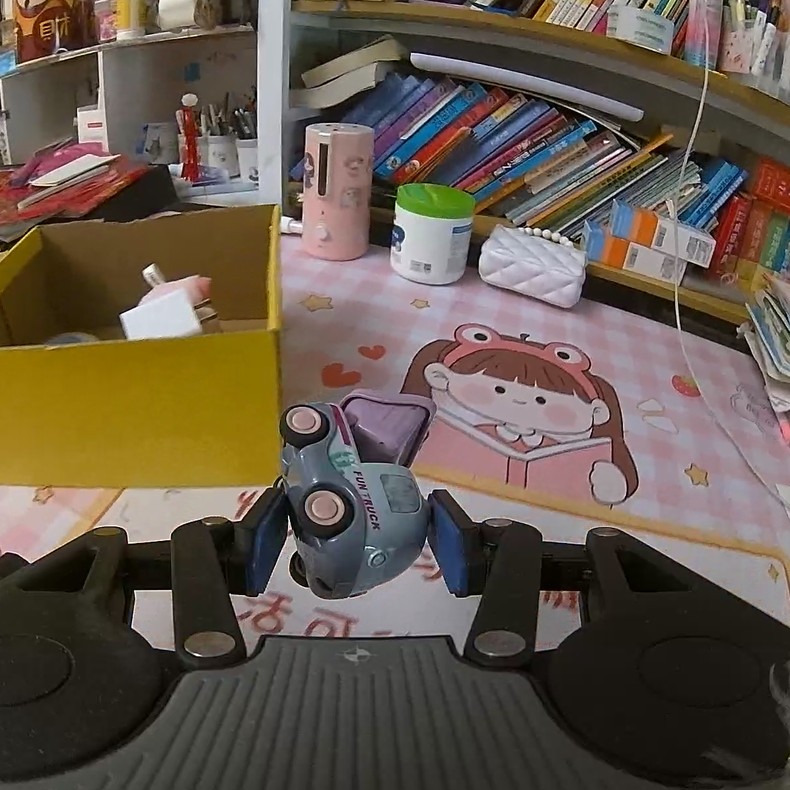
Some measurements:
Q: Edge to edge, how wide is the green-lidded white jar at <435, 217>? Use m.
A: 0.086
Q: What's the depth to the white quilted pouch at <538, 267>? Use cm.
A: 51.0
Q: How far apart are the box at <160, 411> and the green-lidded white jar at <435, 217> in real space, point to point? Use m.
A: 0.366
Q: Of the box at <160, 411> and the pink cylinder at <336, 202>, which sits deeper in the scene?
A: pink cylinder
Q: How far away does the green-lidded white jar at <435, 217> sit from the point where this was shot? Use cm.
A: 50.4
